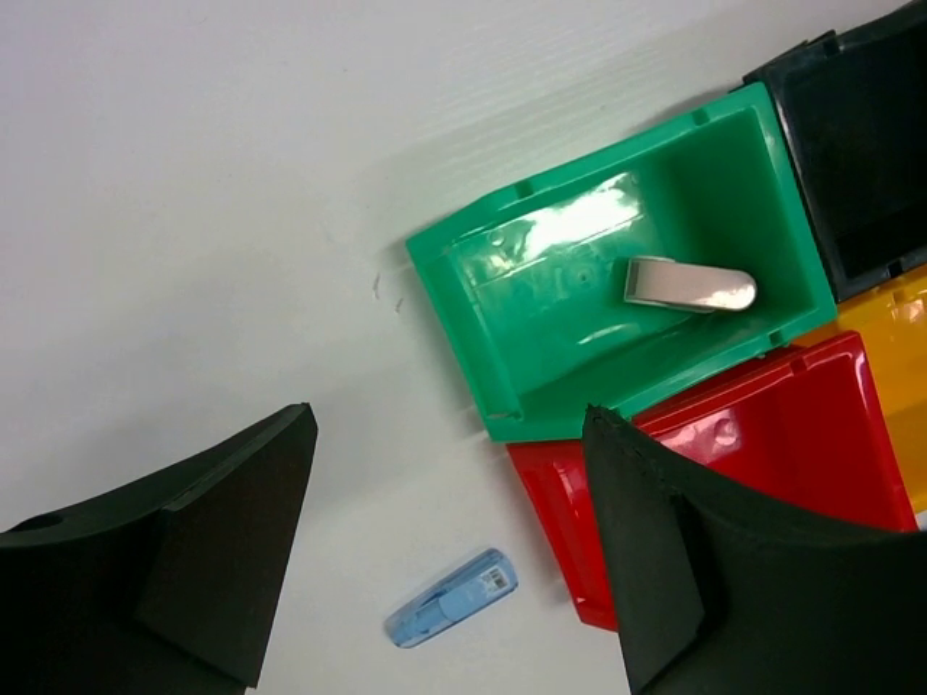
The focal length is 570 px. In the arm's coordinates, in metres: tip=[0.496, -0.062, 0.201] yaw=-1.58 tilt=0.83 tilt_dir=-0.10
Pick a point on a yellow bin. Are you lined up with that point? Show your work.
Yellow bin: pixel (892, 300)
Where the gripper would land if lowered straight down: (427, 364)
Error right in the picture ~ 0.230 m
Error up in the picture ~ 0.033 m
Picture right, in the arm's axes = (cos(yaw), sin(yaw)) = (cos(-1.58), sin(-1.58)) = (-0.009, -1.000)
Picture up, in the arm's axes = (-sin(yaw), cos(yaw)) = (1.000, -0.009)
Move = error right * picture right + error up * picture up = 0.230 * (-0.009, -1.000) + 0.033 * (1.000, -0.009) = (0.031, -0.230) m
New position = tip + move = (0.496, -0.062) + (0.031, -0.230) = (0.527, -0.292) m
Length of the move = sqrt(0.031**2 + (-0.230)**2) = 0.232 m
Lined up (within 0.02 m)? 0.232 >= 0.02, so no
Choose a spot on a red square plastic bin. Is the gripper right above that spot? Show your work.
Red square plastic bin: pixel (790, 423)
Where the gripper would land if lowered straight down: (427, 364)
Error right in the picture ~ 0.215 m
Error up in the picture ~ -0.038 m
Picture right, in the arm's axes = (cos(yaw), sin(yaw)) = (cos(-1.58), sin(-1.58)) = (-0.009, -1.000)
Picture up, in the arm's axes = (-sin(yaw), cos(yaw)) = (1.000, -0.009)
Move = error right * picture right + error up * picture up = 0.215 * (-0.009, -1.000) + (-0.038) * (1.000, -0.009) = (-0.040, -0.215) m
New position = tip + move = (0.496, -0.062) + (-0.040, -0.215) = (0.456, -0.277) m
Length of the move = sqrt((-0.040)**2 + (-0.215)**2) = 0.219 m
Lined up (within 0.02 m)? 0.219 >= 0.02, so no
